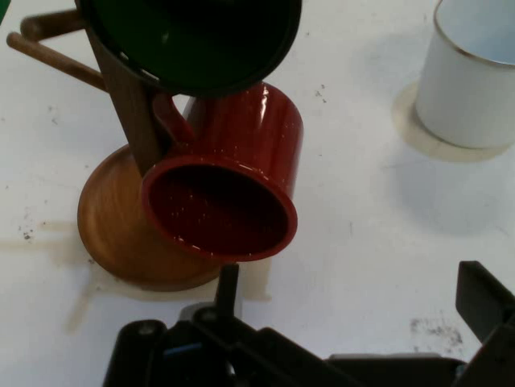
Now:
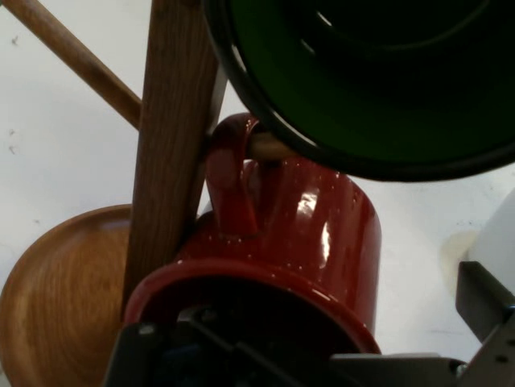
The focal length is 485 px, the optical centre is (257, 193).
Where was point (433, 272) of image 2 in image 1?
[385, 125]
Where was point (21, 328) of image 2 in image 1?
[95, 233]
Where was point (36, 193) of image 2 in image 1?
[80, 147]
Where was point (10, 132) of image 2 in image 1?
[49, 108]
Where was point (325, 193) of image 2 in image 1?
[241, 97]
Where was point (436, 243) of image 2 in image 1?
[389, 101]
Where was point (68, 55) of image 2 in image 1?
[55, 64]
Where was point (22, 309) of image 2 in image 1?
[92, 221]
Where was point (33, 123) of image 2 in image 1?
[62, 96]
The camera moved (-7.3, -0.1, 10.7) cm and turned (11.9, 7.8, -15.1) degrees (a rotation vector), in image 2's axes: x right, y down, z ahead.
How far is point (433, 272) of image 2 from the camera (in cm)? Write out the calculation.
In image 1: (385, 125)
Lens distortion: small
Corrected for the turn = (385, 125) rotated by (-11.9, -7.8, 15.1) degrees = (317, 252)
Parallax in x = 317 - 433 = -116 px
Pixels from centre = 317 - 257 = 60 px
Depth = (focal length * move right - pixels from centre * move ahead) / parallax = (485 * (-7.3) - 60 * 10.7) / (-116) = (-3540.5 - 642) / (-116) = -4182.5 / (-116) = 36.1 cm
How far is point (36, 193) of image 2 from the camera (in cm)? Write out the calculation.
In image 1: (80, 147)
Lens distortion: small
Corrected for the turn = (80, 147) rotated by (-11.9, -7.8, 15.1) degrees = (9, 191)
Parallax in x = 9 - 36 = -27 px
Pixels from centre = 9 - 257 = -248 px
Depth = (focal length * move right - pixels from centre * move ahead) / parallax = (485 * (-7.3) - (-248) * 10.7) / (-27) = (-3540.5 - (-2653.6)) / (-27) = -886.9 / (-27) = 32.8 cm
